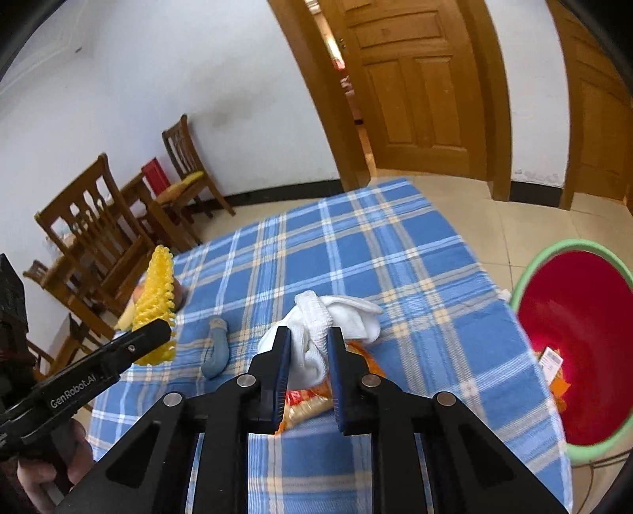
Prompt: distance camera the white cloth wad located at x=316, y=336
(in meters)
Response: 0.115 m.

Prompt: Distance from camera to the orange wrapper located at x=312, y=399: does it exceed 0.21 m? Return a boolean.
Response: False

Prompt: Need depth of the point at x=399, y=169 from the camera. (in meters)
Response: 1.464 m.

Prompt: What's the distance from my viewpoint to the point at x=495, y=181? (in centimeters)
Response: 93.3 cm.

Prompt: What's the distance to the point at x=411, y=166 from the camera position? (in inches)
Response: 54.6 in.

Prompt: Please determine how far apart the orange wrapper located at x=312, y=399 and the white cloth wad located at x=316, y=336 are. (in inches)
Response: 2.9 in.

